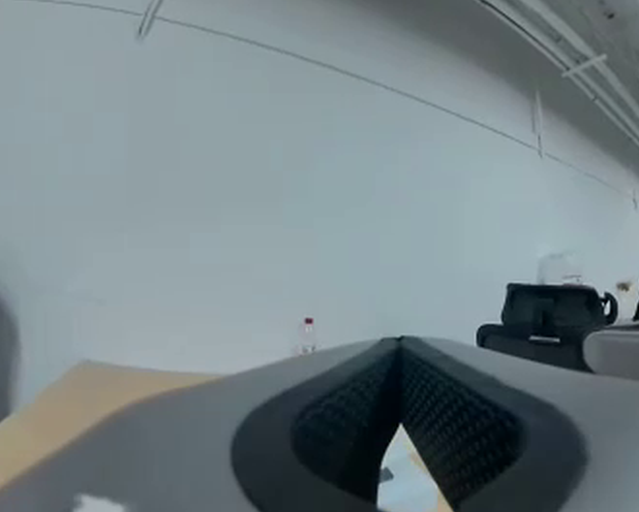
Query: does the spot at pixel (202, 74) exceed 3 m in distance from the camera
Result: no
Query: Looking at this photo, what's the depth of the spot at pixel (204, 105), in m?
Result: 1.12
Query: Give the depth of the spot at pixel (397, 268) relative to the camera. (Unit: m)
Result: 1.35
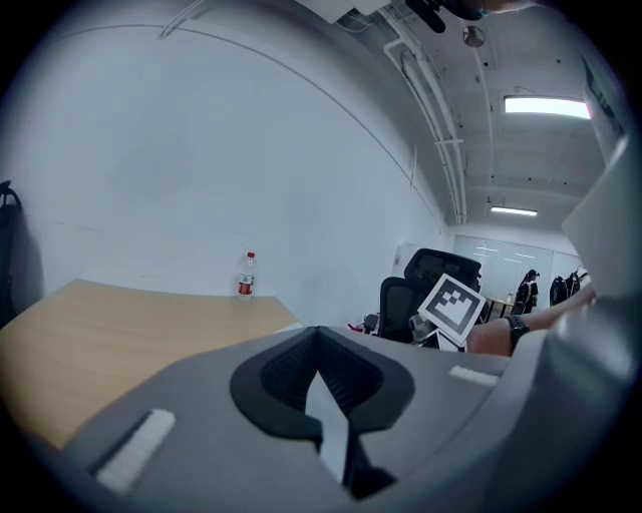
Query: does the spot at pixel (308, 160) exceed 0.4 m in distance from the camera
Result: yes
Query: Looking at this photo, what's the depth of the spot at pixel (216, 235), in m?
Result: 0.58
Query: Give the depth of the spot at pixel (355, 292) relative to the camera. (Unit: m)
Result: 1.26
